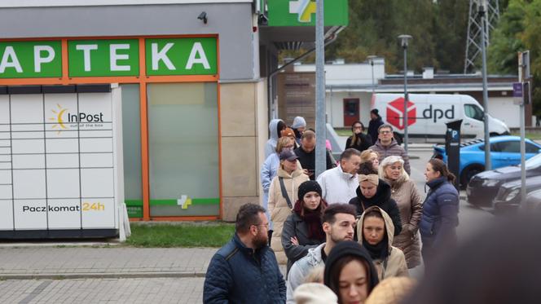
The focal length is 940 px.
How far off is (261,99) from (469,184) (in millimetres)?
5755

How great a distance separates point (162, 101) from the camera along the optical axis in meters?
16.4

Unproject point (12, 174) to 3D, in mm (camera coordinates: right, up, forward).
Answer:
(-3881, -343, 14109)

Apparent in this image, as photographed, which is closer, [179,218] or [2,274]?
[2,274]

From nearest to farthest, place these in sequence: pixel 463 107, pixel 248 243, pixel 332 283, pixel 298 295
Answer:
pixel 298 295
pixel 332 283
pixel 248 243
pixel 463 107

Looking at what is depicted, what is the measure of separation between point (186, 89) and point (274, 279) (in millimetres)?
10564

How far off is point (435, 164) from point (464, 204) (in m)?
12.8

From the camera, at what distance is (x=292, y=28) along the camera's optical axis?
20672mm

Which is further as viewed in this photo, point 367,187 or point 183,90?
point 183,90

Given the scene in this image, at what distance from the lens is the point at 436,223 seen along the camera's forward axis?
906cm

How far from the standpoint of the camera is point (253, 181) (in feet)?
53.3

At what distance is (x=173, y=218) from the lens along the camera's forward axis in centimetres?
1647

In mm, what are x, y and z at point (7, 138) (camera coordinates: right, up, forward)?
(-3962, 197, 14133)

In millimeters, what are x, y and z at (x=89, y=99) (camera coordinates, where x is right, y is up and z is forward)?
(-2715, 781, 14039)

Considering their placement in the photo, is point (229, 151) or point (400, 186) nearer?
point (400, 186)

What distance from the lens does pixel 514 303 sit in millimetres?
912

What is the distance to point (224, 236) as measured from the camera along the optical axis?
571 inches

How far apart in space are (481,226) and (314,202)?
21.7ft

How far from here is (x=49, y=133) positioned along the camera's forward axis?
14.1 m

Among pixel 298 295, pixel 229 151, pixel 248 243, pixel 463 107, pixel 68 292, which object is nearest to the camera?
pixel 298 295

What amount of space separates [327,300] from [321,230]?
5049 mm

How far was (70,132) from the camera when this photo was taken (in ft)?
46.2

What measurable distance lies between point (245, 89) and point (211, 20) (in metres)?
1.31
